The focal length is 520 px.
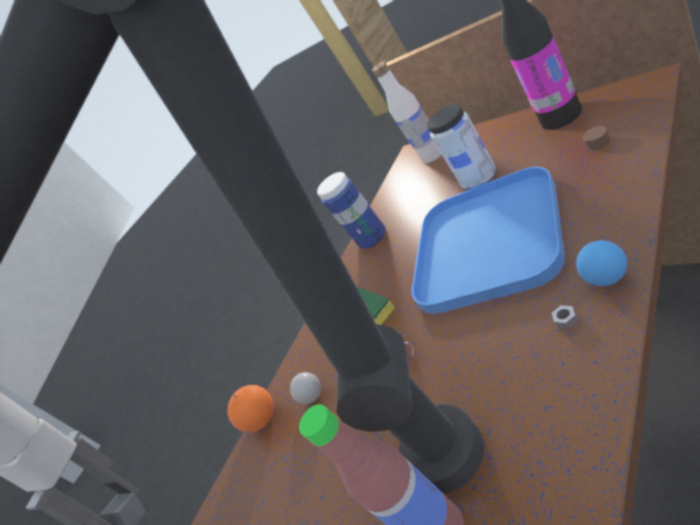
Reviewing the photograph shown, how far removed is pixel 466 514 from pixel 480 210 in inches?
20.36

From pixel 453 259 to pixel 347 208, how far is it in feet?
0.768

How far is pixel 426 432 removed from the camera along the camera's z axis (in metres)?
0.554

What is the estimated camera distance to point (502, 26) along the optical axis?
2.864ft

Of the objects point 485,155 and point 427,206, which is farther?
point 427,206

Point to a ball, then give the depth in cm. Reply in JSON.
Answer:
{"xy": [601, 263], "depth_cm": 62.1}

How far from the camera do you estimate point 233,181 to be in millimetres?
367

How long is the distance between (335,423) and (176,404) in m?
2.084

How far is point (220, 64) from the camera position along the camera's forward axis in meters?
0.329

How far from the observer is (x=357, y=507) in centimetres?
64.1

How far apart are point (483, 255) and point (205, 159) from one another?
1.842 ft

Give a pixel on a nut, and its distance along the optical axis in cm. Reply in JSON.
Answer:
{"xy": [562, 313], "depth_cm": 65.6}

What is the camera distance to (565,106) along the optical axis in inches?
36.30

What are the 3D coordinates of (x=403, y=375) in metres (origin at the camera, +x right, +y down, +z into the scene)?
(0.053, 0.111, 0.509)

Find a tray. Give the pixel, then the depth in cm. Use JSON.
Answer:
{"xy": [489, 242], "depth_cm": 83.7}

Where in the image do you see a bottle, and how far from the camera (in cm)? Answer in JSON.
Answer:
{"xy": [378, 474], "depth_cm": 46.6}

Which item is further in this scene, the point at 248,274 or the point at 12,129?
the point at 248,274

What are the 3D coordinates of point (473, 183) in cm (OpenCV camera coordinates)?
(22.8, -14.6, 95.6)

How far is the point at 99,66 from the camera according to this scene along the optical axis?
0.340 meters

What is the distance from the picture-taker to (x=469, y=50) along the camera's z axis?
1145 millimetres
